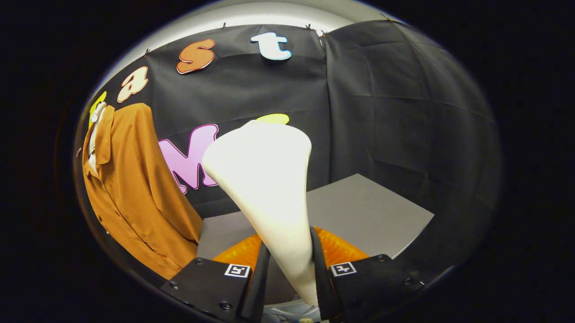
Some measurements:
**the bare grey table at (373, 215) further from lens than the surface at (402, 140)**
no

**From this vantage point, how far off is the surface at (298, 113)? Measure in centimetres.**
75.2 cm

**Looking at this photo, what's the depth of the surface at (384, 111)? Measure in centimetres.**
59.5 cm

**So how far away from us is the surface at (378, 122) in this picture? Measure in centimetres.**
65.3 cm

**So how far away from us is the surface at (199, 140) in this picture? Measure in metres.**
0.548 m

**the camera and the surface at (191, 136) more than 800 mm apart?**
no

